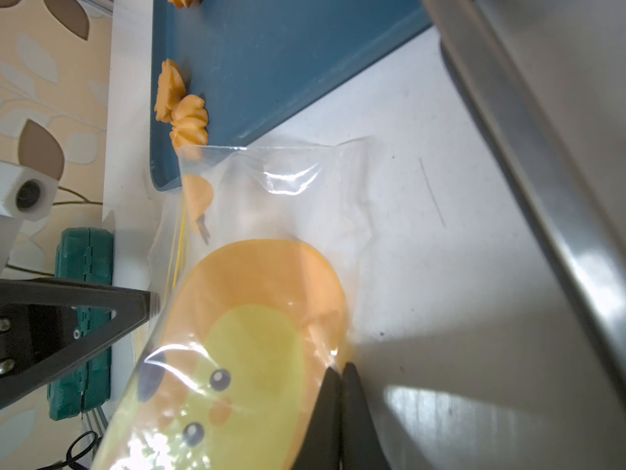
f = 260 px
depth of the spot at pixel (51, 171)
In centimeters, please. About 55.3 cm.
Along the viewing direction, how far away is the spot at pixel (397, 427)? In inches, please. About 3.3 in.
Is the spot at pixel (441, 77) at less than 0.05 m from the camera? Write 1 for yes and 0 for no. 0
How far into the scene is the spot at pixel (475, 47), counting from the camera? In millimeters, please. About 69 mm.
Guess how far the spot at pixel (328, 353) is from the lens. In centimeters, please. About 9.4 cm.
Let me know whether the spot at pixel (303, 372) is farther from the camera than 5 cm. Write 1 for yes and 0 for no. 1
